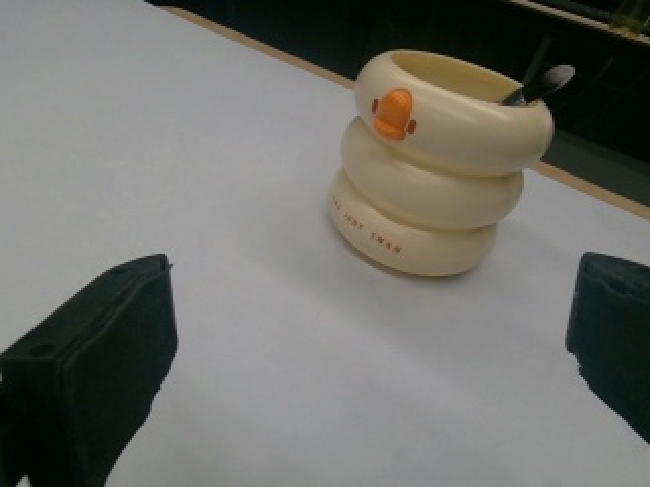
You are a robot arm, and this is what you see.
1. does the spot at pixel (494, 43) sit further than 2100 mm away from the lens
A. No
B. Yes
A
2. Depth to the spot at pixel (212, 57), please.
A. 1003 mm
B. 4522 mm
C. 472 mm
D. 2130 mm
C
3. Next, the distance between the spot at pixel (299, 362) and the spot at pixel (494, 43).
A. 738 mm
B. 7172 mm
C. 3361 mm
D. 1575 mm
D
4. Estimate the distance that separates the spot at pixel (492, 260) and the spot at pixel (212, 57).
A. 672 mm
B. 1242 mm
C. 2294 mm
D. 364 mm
D
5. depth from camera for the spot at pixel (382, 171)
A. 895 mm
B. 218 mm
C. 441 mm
B
